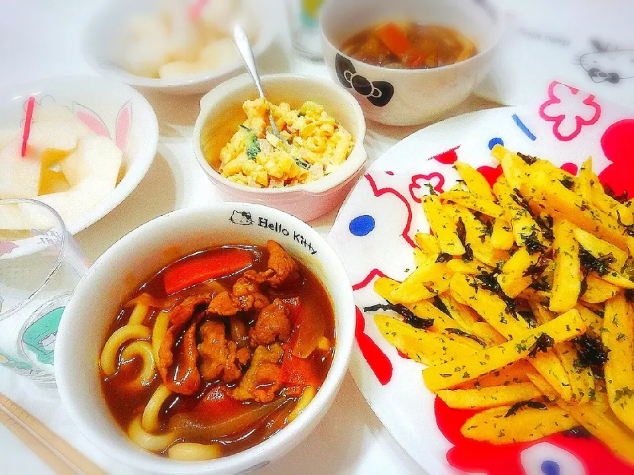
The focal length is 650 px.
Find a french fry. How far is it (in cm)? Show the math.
Pixel: (502, 353)
Opposite edges: (425, 383), (582, 321)
Size in pixels = sqrt((582 - 425)^2 + (383 - 321)^2) = 169 px
Actual size: about 8.0 cm
Distance = focal length * actual size / size in pixels = 650 * 8.0 / 169 = 30.8 cm
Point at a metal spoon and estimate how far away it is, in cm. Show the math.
Pixel: (251, 66)
Opposite edges: (236, 24), (281, 138)
Size in pixels = sqrt((281 - 236)^2 + (138 - 24)^2) = 123 px
Actual size: about 8.7 cm
Distance = focal length * actual size / size in pixels = 650 * 8.7 / 123 = 46.0 cm
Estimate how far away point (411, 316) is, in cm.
34.9
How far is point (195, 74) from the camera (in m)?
0.466
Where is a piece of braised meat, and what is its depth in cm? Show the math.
Pixel: (185, 346)
Opposite edges: (176, 391), (188, 297)
Size in pixels = sqrt((188 - 176)^2 + (391 - 297)^2) = 95 px
Actual size: about 4.4 cm
Distance = focal length * actual size / size in pixels = 650 * 4.4 / 95 = 30.1 cm
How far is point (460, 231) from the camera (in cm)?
36.5
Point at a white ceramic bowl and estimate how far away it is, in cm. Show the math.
Pixel: (294, 95)
Opposite edges: (201, 100), (357, 177)
Size in pixels = sqrt((357 - 201)^2 + (177 - 100)^2) = 174 px
Actual size: about 11.2 cm
Distance = focal length * actual size / size in pixels = 650 * 11.2 / 174 = 41.8 cm
